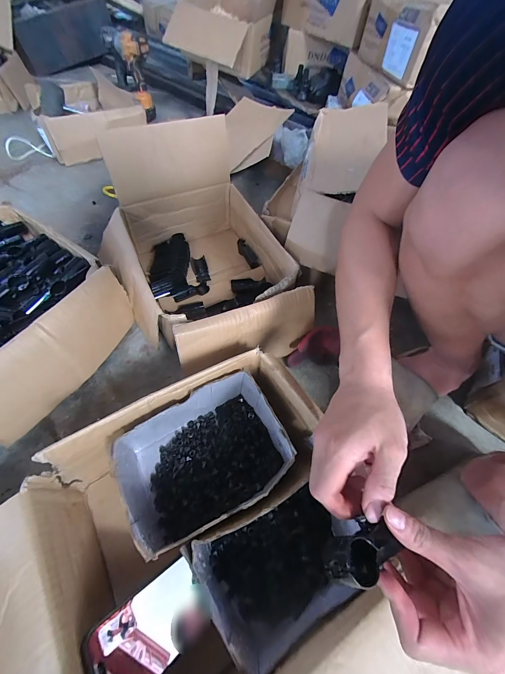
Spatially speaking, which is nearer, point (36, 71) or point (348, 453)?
point (348, 453)

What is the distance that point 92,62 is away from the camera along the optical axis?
1.59 metres

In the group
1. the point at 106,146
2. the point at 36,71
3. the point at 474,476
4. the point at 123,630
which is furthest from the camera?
the point at 36,71

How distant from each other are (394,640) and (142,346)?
0.52 metres

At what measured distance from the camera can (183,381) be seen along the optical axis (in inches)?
15.32

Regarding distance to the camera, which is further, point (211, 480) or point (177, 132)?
point (177, 132)

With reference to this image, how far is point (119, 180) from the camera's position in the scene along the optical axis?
1.792 feet

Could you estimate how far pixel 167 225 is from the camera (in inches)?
26.41

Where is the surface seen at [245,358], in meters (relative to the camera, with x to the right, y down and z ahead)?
(-0.011, 0.030, 0.418)

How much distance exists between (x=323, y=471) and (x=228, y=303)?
0.41 metres

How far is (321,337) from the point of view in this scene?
1.853ft

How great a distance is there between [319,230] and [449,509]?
0.48 metres

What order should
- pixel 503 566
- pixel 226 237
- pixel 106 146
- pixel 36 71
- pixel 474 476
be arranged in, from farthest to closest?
1. pixel 36 71
2. pixel 226 237
3. pixel 106 146
4. pixel 474 476
5. pixel 503 566

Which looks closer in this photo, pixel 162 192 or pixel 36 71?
pixel 162 192

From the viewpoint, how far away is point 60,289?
49.3cm

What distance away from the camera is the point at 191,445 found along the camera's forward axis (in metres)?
0.45

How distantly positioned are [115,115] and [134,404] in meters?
1.00

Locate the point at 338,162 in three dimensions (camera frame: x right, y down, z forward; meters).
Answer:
(0.176, -0.360, 0.561)

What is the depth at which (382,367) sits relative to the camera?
0.31m

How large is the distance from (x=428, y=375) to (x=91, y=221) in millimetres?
894

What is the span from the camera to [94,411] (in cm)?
49.8

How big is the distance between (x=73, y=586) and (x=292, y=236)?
591 mm

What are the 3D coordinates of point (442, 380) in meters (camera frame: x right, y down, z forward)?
(0.306, 0.067, 0.465)
